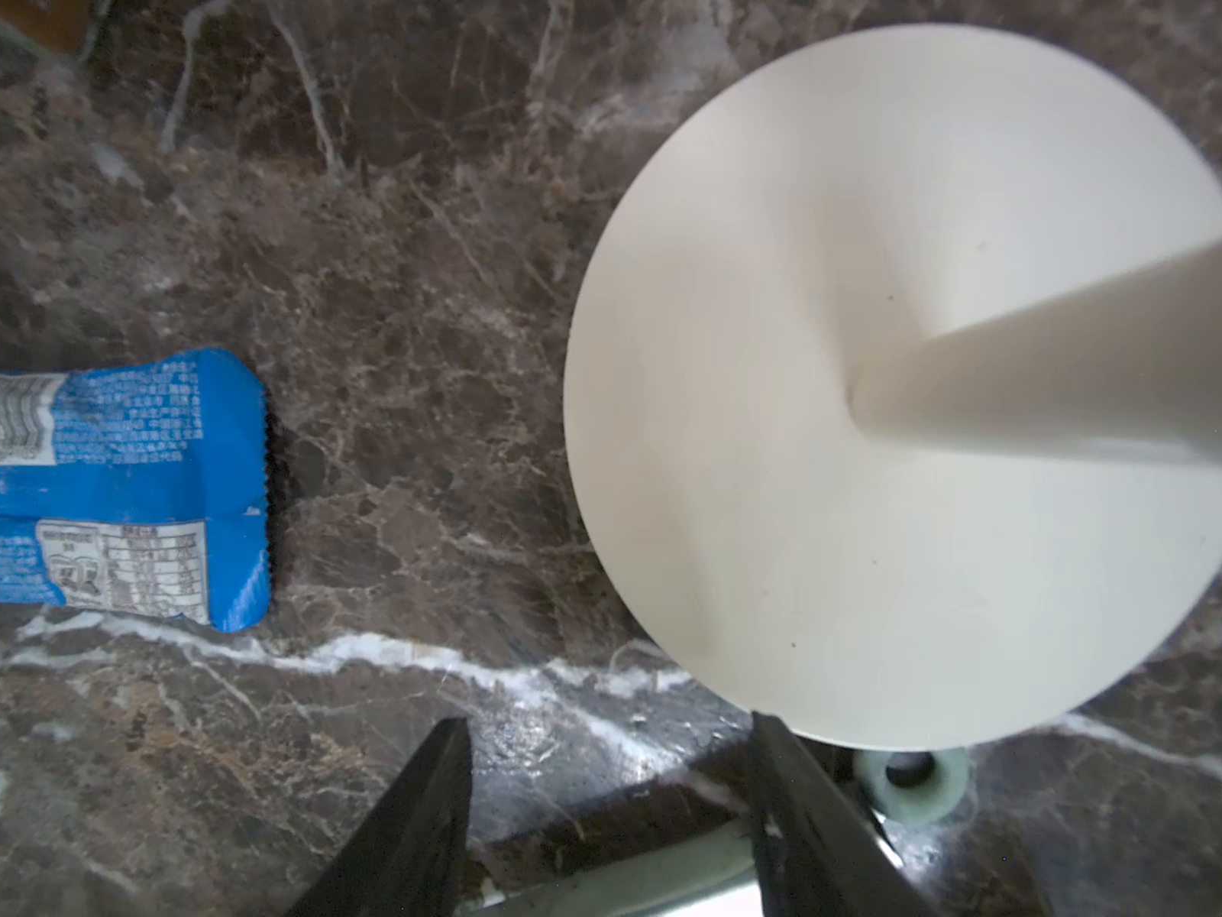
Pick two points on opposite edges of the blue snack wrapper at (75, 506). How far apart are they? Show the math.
True size ≈ 5.4 cm
Edges: (75, 373), (75, 606)
Size in pixels = 606 - 373 = 233 px
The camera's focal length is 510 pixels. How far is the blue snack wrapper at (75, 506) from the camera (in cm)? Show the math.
Distance from the camera = focal length * true size / size in pixels = 510 * 5.4 / 233 = 11.8 cm
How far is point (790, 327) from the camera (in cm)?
10.9
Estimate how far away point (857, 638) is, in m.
0.11
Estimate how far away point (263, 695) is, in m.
0.13
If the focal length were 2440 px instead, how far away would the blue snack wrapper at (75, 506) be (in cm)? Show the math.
Distance from the camera = focal length * true size / size in pixels = 2440 * 5.4 / 233 = 56.5 cm
